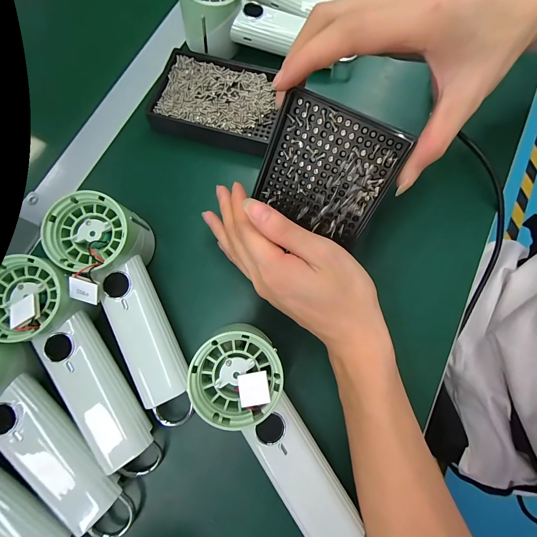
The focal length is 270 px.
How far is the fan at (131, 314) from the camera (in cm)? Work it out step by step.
Edges: (57, 200), (193, 410)
Actual span ≈ 21.4 cm
Span in the image = sqrt((193 - 57)^2 + (410 - 200)^2) = 250 px
Distance = focal length * actual span / span in the image = 270 * 21.4 / 250 = 23.1 cm
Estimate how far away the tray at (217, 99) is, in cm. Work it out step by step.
Edges: (157, 89), (275, 119)
Actual span ≈ 13.2 cm
Span in the image = sqrt((275 - 157)^2 + (119 - 89)^2) = 122 px
Distance = focal length * actual span / span in the image = 270 * 13.2 / 122 = 29.2 cm
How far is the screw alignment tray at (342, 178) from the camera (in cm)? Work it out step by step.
Edges: (276, 117), (396, 177)
Actual span ≈ 9.8 cm
Span in the image = sqrt((396 - 276)^2 + (177 - 117)^2) = 134 px
Distance = focal length * actual span / span in the image = 270 * 9.8 / 134 = 19.7 cm
